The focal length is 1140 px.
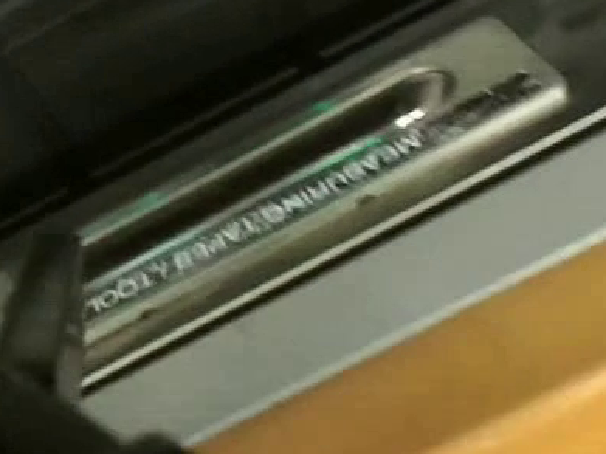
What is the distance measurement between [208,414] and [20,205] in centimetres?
16.1

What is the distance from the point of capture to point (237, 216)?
13.50 inches

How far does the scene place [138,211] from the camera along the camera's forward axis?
0.363 metres

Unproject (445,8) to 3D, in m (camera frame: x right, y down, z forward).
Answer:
(0.047, -0.073, 0.383)

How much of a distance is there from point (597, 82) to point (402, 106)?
0.186 feet

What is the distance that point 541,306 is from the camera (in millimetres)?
281

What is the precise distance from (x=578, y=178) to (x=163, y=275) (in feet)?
0.390

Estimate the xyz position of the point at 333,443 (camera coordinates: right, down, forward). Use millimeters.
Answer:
(6, 50, 273)

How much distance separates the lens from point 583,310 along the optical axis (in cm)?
27.6

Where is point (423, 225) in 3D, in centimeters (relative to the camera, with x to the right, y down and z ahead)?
(3.2, -0.1, 31.6)

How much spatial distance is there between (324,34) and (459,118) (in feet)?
0.314

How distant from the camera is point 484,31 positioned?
363 mm

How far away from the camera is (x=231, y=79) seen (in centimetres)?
41.7

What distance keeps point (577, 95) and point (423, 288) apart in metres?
0.078

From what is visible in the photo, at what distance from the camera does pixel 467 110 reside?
1.107 feet

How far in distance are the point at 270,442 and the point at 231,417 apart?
0.015m

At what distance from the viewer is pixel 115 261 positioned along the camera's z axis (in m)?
0.348

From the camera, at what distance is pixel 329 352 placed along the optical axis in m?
0.295
